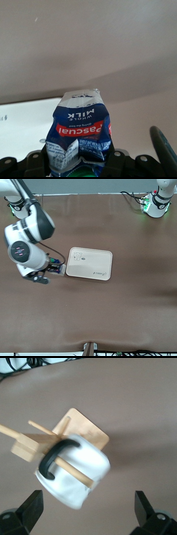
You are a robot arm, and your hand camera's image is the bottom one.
Input: how far ahead of the gripper tips is the cup at pixel (65,489) along its axis
[inches] Round it.
Output: It's 2 in.
Input: Is the cup at pixel (65,489) right of the gripper or left of it?
Output: The answer is left.
